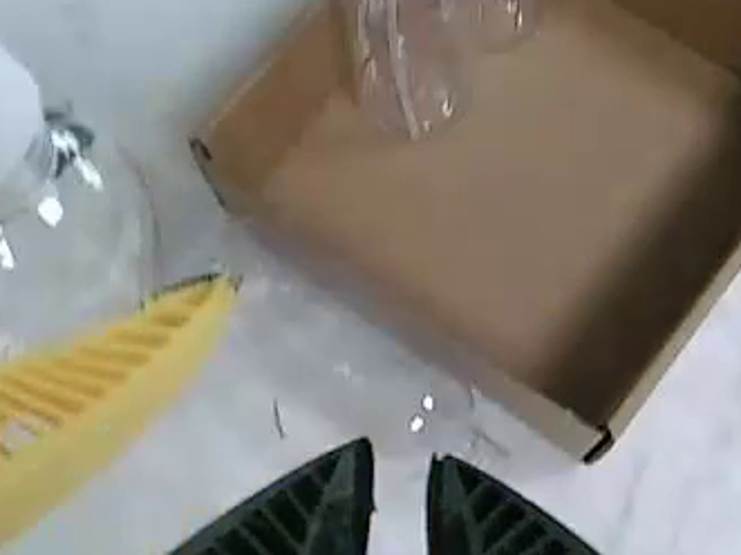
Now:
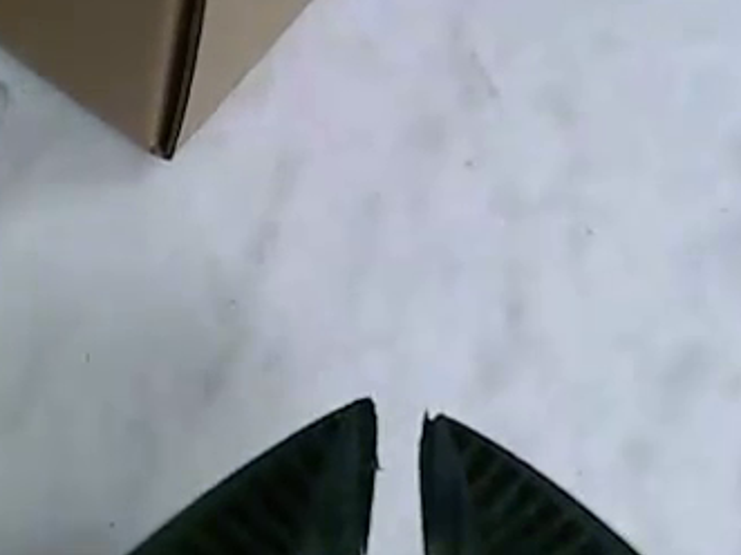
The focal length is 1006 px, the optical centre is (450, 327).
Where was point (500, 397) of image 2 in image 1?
out of view
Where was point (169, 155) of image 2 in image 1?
[588, 463]
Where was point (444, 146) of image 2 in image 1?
[733, 445]
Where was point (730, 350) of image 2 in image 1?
out of view
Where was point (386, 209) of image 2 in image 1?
[697, 486]
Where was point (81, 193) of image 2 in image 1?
[539, 484]
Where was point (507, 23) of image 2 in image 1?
out of view
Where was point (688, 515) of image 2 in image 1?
out of view
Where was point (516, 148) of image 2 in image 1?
out of view
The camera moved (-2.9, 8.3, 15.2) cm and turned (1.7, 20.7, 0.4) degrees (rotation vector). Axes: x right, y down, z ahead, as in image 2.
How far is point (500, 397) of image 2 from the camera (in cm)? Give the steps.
Match in image 1: out of view, so can't triangulate
Depth by eye ≈ 17.9 cm
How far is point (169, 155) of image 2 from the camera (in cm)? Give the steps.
Match in image 1: (588, 463)
Lens distortion: small
With the camera's turn undone = (588, 463) rotated by (-1.7, -20.7, -0.4) degrees = (221, 497)
Disparity in y = 497 - 155 = 342 px
Pixels from centre = 497 - 327 = 170 px
Depth = (focal length × move down - pixels from centre × move ahead) / disparity = (1006 × 8.3 - 170 × 15.2) / 342 = (8349.8 - 2584) / 342 = 5765.8 / 342 = 16.9 cm
